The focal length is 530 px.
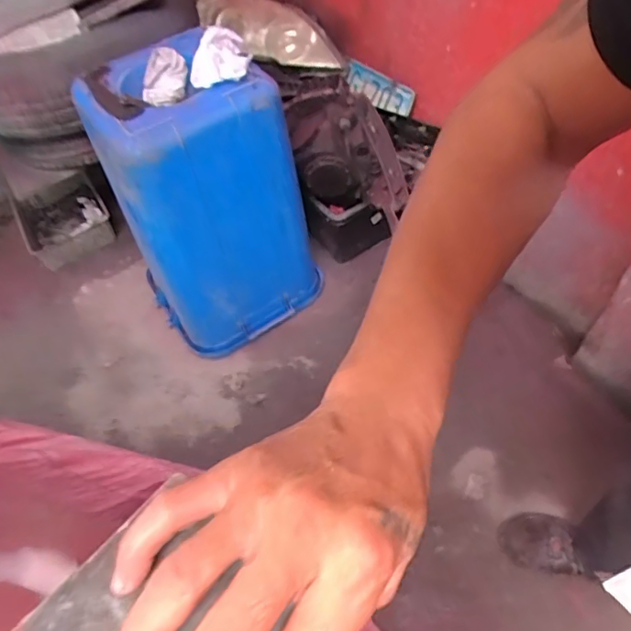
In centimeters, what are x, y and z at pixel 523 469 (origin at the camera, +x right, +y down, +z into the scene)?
(46.4, 34.3, 118.7)

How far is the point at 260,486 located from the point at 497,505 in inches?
43.27

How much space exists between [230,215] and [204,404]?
460 mm

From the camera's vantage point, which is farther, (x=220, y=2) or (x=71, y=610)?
(x=220, y=2)

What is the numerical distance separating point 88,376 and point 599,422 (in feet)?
4.101

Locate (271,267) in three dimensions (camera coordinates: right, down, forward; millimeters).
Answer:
(-110, -121, 1341)

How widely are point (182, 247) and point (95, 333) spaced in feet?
1.582

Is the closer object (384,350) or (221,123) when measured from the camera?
(384,350)

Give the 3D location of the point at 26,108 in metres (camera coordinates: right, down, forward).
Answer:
(-0.664, -0.474, 1.220)

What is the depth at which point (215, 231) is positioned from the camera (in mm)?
1188

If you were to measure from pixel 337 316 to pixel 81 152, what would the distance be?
0.782 m

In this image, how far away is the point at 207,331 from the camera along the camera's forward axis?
1328mm

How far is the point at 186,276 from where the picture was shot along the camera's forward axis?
1225mm

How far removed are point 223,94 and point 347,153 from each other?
1.001 feet

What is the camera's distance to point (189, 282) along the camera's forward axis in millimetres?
1236

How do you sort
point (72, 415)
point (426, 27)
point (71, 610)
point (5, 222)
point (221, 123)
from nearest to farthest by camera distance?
point (71, 610) → point (221, 123) → point (426, 27) → point (72, 415) → point (5, 222)

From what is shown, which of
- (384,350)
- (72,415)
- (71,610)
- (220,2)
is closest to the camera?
(71,610)

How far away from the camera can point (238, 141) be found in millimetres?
1040

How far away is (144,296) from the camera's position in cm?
149.8

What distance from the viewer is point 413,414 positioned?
0.843 ft

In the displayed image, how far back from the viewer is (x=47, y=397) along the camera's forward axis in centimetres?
132.2

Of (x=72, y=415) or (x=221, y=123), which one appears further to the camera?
(x=72, y=415)

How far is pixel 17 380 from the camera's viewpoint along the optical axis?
1311mm
